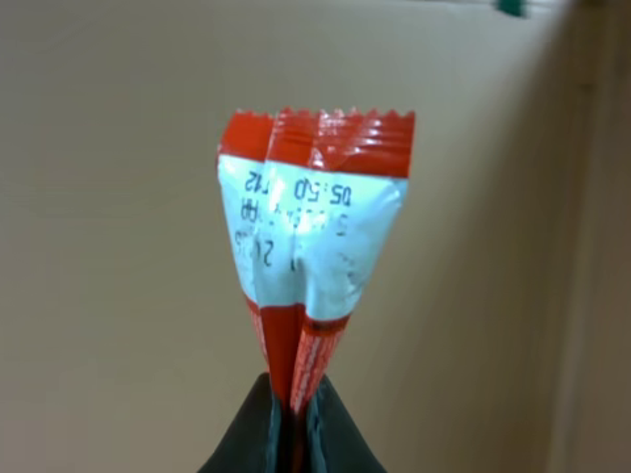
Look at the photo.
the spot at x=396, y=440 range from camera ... 598 millimeters
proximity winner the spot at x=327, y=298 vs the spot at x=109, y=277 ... The spot at x=327, y=298
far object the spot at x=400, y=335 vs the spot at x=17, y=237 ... The spot at x=400, y=335
